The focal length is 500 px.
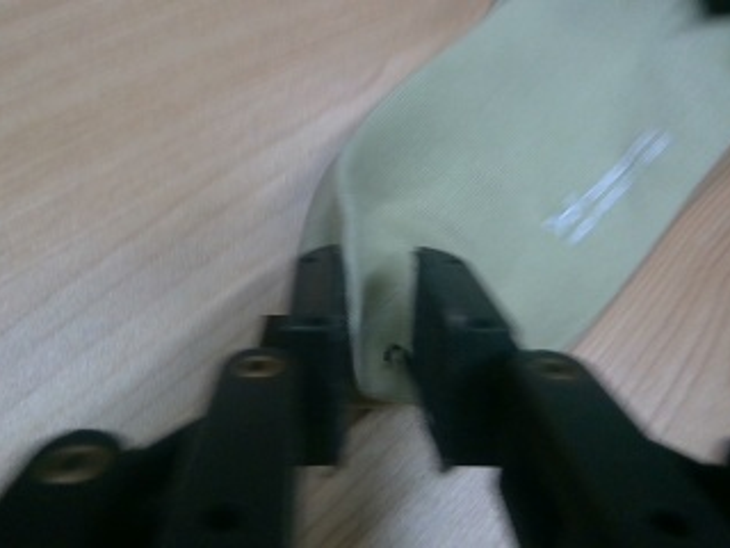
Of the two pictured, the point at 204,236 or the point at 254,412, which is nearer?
the point at 254,412

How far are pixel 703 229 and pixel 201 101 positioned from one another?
0.150 metres

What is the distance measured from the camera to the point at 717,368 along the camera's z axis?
5.33 inches

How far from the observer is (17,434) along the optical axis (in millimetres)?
96

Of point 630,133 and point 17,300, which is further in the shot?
point 630,133

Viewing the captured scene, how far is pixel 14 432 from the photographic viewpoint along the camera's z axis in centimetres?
9.6

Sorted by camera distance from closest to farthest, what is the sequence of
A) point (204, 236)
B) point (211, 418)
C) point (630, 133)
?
point (211, 418) < point (204, 236) < point (630, 133)

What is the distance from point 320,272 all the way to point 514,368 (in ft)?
0.123

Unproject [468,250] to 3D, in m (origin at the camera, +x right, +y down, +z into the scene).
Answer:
(0.024, -0.005, 0.115)

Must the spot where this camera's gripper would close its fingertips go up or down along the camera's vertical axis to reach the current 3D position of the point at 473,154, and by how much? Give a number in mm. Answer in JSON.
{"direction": "up", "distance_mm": 37}

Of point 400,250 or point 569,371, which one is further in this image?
point 400,250

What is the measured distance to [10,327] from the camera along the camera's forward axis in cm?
10.3

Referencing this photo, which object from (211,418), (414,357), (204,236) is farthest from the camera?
(204,236)

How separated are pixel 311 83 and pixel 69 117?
67 millimetres

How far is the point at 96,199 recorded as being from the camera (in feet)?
0.388

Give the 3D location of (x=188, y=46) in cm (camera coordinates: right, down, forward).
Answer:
(-5.2, -6.7, 14.1)

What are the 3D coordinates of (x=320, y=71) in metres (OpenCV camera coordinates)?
(-0.013, -0.060, 0.147)

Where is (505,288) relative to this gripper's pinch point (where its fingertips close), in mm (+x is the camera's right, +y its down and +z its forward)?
(29, -3, 0)

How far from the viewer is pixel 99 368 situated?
0.341ft

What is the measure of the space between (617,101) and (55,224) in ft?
0.518

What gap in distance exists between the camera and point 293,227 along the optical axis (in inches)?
4.96

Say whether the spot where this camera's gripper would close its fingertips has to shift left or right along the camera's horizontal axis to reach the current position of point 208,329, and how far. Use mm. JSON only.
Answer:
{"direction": "left", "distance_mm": 38}

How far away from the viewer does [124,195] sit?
0.394ft

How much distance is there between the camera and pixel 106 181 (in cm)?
12.1

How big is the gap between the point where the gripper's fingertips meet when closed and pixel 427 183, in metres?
0.032

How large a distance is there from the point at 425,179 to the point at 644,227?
6.4cm

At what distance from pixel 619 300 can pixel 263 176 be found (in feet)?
0.321
